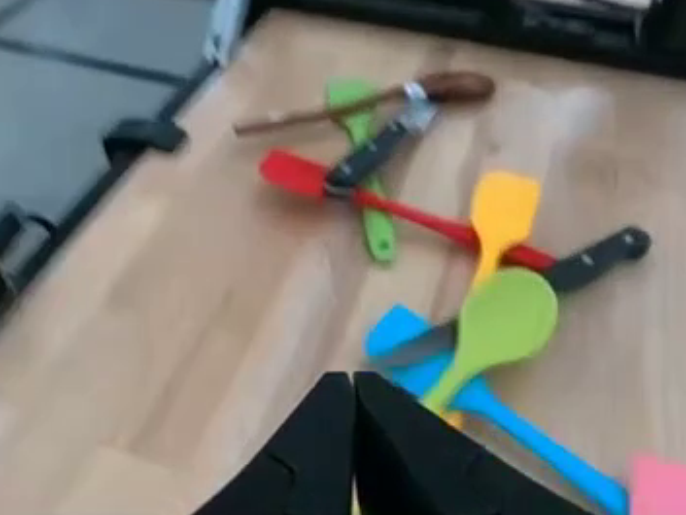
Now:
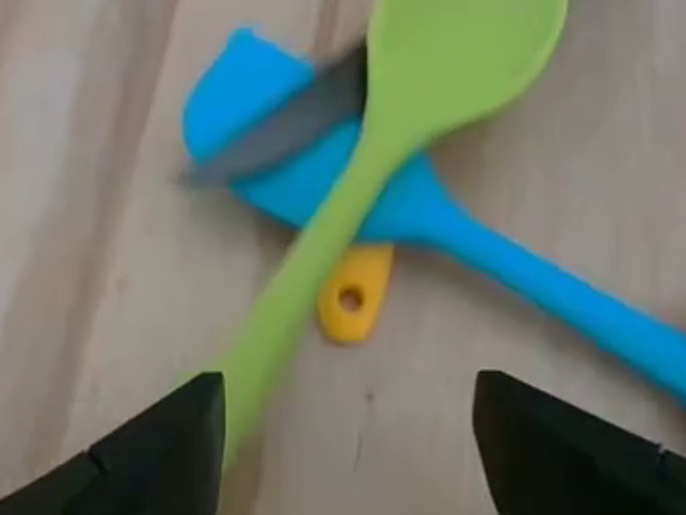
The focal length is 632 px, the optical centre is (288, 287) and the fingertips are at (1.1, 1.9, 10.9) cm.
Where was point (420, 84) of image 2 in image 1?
[484, 343]
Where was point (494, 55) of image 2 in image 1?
[520, 334]
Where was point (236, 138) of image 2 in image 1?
[392, 352]
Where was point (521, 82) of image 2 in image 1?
[532, 347]
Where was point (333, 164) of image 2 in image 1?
[438, 370]
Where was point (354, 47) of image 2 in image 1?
[451, 320]
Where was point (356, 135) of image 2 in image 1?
[450, 359]
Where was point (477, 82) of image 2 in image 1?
[511, 344]
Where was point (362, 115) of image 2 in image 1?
[454, 351]
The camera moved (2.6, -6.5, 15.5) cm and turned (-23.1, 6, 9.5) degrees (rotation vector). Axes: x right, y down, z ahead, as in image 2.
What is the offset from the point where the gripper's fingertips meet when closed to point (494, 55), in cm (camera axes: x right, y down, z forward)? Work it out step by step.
Same point in image 1: (520, 334)
Lens distortion: small
Corrected for the turn = (520, 334) rotated by (23.1, -6, -9.5) degrees = (442, 39)
Disparity in x = 442 - 494 = -52 px
Pixels from centre = 442 - 288 = 154 px
Depth = (focal length * move right - pixels from centre * move ahead) / disparity = (632 * 2.6 - 154 * 15.5) / (-52) = (1643.2 - 2387) / (-52) = -743.8 / (-52) = 14.3 cm
Right of the camera = (x - centre x) * depth / focal length = (494 - 288) * 14.3 / 632 = 4.7 cm
Down from the camera = (y - centre y) * depth / focal length = (55 - 287) * 14.3 / 632 = -5.2 cm
From the fingertips = (right, down, depth) - fingertips = (4.7, -5.2, 14.3) - (1.1, 1.9, 10.9) = (3.6, -7.1, 3.4) cm
Between the fingers? no
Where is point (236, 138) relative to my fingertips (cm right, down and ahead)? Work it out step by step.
Same point in image 1: (392, 352)
Lens distortion: small
Corrected for the turn = (392, 352) rotated by (23.1, -6, -9.5) degrees = (315, 79)
Disparity in x = 315 - 236 = 79 px
Pixels from centre = 315 - 288 = 27 px
Depth = (focal length * move right - pixels from centre * move ahead) / disparity = (632 * 2.6 - 27 * 15.5) / 79 = (1643.2 - 418.5) / 79 = 1224.7 / 79 = 15.5 cm
Right of the camera = (x - centre x) * depth / focal length = (236 - 288) * 15.5 / 632 = -1.3 cm
Down from the camera = (y - centre y) * depth / focal length = (138 - 287) * 15.5 / 632 = -3.7 cm
From the fingertips = (right, down, depth) - fingertips = (-1.3, -3.7, 15.5) - (1.1, 1.9, 10.9) = (-2.4, -5.6, 4.6) cm
Between the fingers? no
